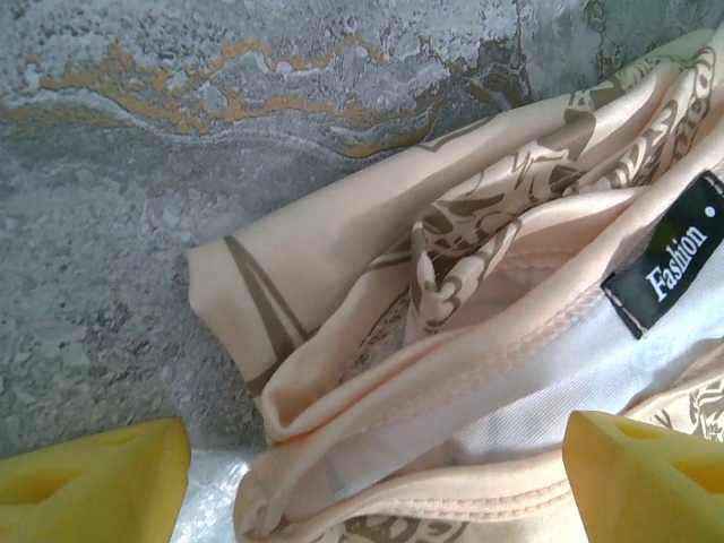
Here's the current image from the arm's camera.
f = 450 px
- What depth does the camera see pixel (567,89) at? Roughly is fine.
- Somewhere near 14 centimeters.
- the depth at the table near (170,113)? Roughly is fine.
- Roughly 8 centimeters.
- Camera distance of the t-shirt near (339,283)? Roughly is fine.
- 9 centimeters.
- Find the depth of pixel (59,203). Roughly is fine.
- About 8 centimeters.
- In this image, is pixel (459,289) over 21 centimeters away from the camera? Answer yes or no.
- No.
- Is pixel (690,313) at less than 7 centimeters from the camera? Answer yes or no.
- No.
